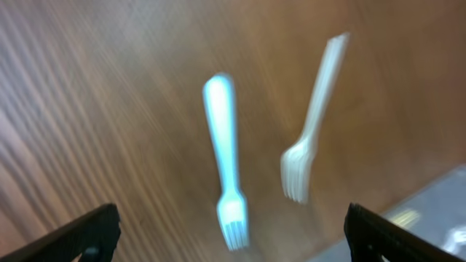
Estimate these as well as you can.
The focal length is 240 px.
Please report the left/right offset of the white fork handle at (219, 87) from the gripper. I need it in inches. Left 0.5 in.
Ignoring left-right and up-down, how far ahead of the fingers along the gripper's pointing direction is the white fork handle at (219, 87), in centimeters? 13.4 cm.
